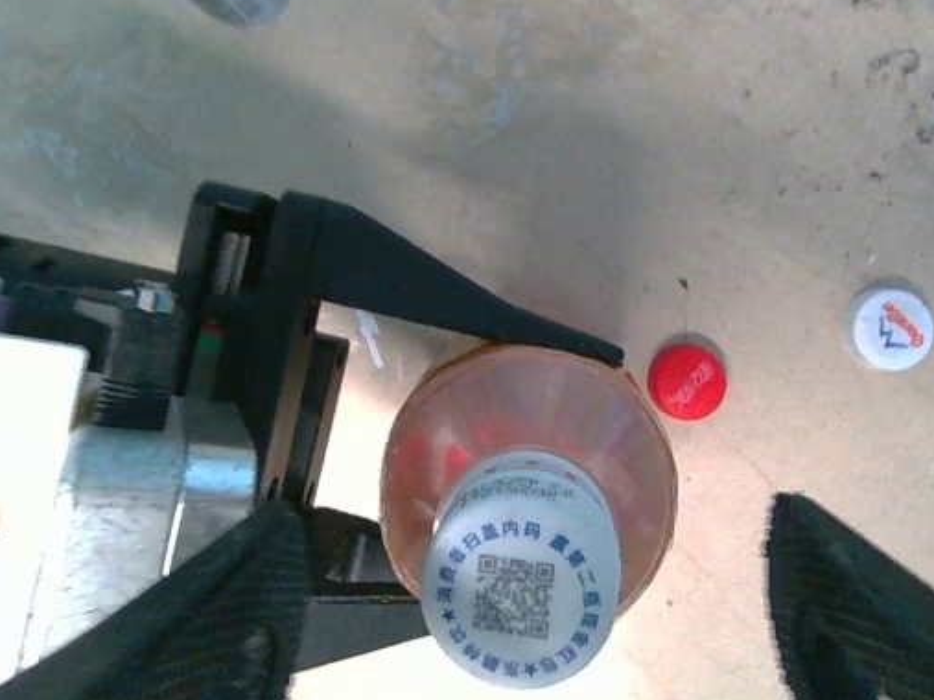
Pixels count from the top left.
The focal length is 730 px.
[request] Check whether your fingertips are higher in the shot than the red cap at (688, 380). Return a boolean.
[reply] false
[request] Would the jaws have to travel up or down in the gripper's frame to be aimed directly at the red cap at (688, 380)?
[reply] down
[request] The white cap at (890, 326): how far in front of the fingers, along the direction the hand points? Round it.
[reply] ~17cm
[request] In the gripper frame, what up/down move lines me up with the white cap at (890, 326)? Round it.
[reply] down: 7cm
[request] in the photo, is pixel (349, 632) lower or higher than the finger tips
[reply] lower
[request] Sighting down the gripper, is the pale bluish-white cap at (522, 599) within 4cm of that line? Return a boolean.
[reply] true
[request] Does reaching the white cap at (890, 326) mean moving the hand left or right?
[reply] right
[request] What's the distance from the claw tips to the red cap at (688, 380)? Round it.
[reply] ~20cm
